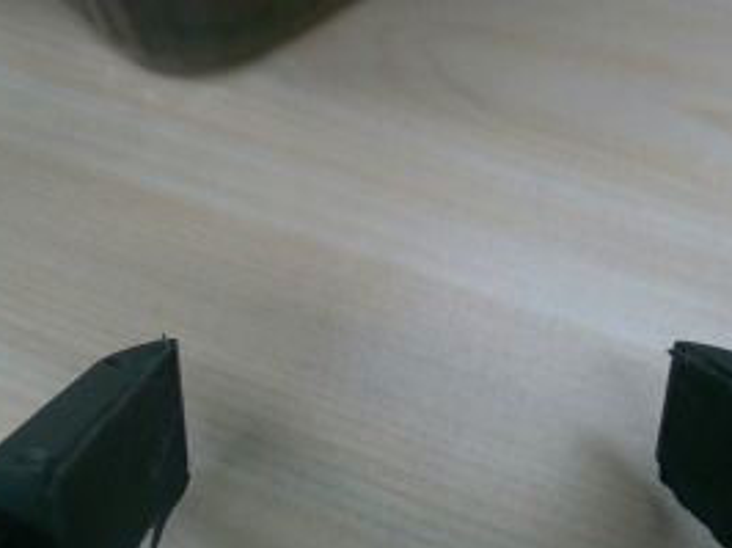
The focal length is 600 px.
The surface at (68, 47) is 0 mm above the tabletop.
